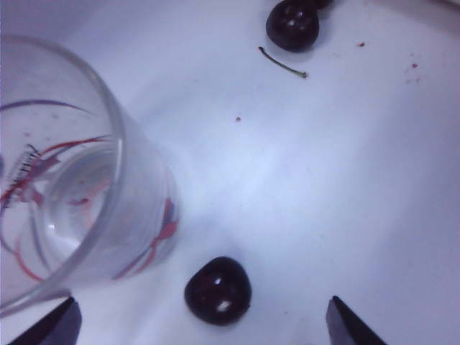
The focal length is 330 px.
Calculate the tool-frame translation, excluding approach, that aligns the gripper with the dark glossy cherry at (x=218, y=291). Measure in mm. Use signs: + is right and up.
[1, -36]
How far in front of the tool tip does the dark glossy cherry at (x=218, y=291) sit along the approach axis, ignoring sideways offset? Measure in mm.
31
